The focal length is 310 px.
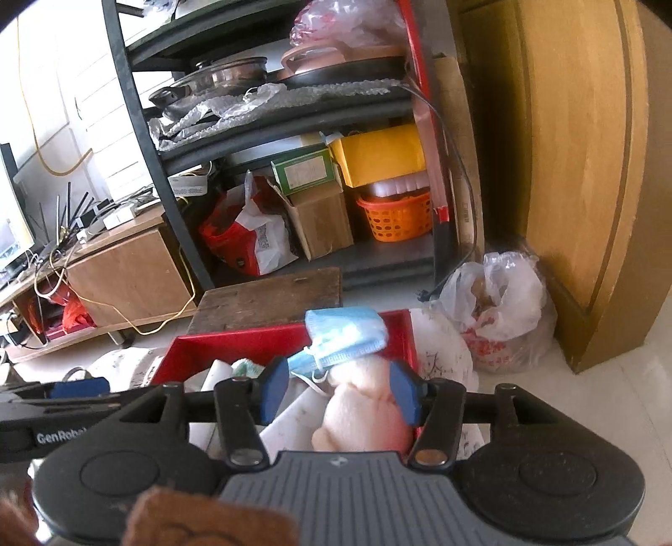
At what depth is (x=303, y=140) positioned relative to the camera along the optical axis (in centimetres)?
88.5

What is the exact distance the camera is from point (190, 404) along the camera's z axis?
80mm

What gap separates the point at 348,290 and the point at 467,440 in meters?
0.56

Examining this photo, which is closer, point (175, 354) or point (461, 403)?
point (461, 403)

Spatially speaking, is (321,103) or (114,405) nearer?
(114,405)

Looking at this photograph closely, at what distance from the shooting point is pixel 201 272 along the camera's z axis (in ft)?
2.26

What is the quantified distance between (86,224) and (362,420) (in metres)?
0.92

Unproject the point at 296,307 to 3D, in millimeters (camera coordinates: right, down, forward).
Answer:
(-67, 24, 488)

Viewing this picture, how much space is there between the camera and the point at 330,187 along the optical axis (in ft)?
2.38

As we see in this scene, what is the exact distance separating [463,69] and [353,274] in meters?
0.69

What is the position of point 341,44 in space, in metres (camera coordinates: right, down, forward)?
(0.004, -0.407, 0.397)

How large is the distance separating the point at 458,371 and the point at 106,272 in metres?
0.84

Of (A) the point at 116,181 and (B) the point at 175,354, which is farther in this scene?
(A) the point at 116,181

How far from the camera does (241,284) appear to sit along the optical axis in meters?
0.57

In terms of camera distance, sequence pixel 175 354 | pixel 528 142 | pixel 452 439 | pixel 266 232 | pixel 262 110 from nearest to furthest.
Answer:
pixel 452 439, pixel 175 354, pixel 262 110, pixel 528 142, pixel 266 232

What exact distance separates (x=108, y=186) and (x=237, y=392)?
1.22 m

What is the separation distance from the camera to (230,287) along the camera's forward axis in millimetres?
574

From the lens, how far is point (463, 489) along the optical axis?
0.151 feet

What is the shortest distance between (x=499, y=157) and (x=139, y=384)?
3.122 ft

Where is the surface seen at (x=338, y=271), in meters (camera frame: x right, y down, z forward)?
(-0.001, -0.035, 0.545)

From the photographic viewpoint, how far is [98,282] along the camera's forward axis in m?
0.68

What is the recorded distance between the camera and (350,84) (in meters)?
0.46

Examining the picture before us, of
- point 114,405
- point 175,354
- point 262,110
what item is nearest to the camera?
point 114,405
